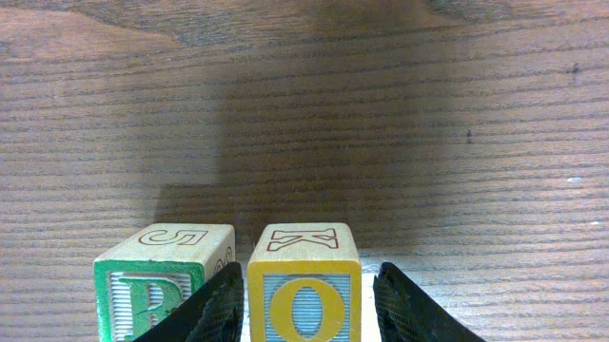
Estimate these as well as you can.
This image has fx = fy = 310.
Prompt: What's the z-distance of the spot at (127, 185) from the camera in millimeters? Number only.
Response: 108

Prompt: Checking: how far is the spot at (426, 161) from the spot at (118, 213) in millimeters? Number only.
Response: 109

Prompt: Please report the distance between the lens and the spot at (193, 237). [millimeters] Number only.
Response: 94

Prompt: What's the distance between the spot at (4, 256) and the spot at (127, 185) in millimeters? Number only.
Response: 56

